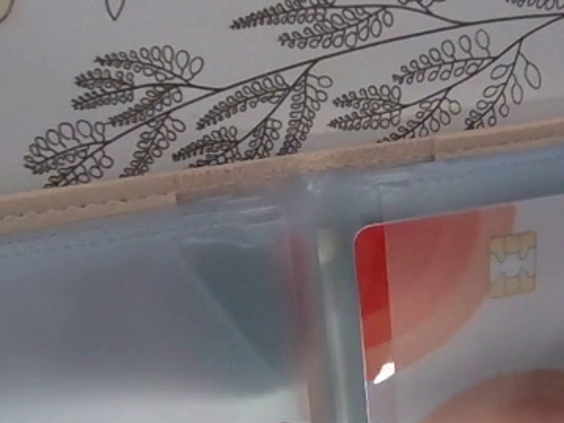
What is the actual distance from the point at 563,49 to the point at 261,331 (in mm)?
71

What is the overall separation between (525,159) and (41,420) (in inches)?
3.51

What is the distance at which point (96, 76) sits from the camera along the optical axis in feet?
0.342

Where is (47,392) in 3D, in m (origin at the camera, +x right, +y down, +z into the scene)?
(-0.037, 0.028, 0.108)

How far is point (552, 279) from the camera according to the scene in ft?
0.381

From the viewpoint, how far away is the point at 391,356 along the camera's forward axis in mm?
115

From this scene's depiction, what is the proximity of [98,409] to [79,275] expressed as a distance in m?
0.023

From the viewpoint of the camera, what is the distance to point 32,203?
10.6cm

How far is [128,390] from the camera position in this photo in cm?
11.0

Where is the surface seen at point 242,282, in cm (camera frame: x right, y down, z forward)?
(-0.6, 1.1, 10.8)

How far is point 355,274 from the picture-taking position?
11.0 centimetres

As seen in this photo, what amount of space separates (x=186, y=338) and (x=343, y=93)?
0.047m

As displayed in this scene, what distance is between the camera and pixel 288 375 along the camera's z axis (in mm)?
113

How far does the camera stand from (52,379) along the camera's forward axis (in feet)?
0.353

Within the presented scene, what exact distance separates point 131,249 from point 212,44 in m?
0.034

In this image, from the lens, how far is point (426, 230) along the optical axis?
11.0 cm

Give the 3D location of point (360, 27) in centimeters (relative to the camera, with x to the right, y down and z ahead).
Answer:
(1.3, -2.9, 10.9)

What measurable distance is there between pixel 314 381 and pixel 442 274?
28mm
